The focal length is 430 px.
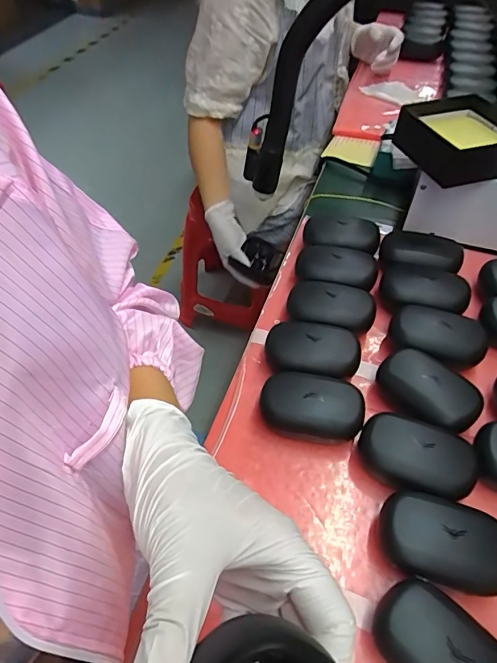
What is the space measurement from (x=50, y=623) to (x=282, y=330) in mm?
295

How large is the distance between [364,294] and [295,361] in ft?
0.372

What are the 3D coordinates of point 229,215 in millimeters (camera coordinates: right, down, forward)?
(-37, -212, 840)

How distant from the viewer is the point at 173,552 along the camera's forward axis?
0.162 meters

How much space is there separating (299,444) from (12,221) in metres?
0.274

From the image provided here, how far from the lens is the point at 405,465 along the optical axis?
32.6cm

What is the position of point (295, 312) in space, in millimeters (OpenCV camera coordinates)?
(47, -17, 438)

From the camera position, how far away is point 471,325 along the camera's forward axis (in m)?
0.417

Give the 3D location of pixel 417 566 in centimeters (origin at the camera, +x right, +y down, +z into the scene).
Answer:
(11.3, 15.8, 28.1)

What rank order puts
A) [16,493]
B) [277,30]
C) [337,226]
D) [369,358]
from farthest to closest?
[277,30] > [337,226] > [369,358] > [16,493]

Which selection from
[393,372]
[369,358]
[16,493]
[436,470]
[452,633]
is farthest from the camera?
[369,358]

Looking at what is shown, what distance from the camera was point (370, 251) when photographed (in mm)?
506

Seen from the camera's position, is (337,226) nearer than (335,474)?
No

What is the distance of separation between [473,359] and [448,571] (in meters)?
0.198

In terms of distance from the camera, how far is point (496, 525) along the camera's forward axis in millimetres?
296

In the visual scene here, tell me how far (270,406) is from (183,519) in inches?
7.57

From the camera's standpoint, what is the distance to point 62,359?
0.187m

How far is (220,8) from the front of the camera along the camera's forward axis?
0.751 meters

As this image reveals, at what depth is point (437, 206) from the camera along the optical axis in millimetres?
538

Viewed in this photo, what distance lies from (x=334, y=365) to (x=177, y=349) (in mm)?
149

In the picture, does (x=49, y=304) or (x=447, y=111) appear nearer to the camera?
(x=49, y=304)

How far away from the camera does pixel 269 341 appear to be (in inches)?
16.43

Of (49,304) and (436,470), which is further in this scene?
(436,470)
